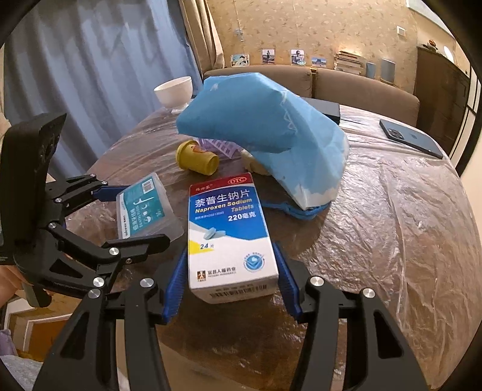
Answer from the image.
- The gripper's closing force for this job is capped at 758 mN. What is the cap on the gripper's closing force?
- The closing force is capped at 758 mN.
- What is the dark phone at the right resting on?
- The phone is resting on the brown table.
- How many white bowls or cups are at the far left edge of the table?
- Just one
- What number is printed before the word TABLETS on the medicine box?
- The number 20
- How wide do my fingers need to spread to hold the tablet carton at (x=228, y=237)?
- ~5 cm
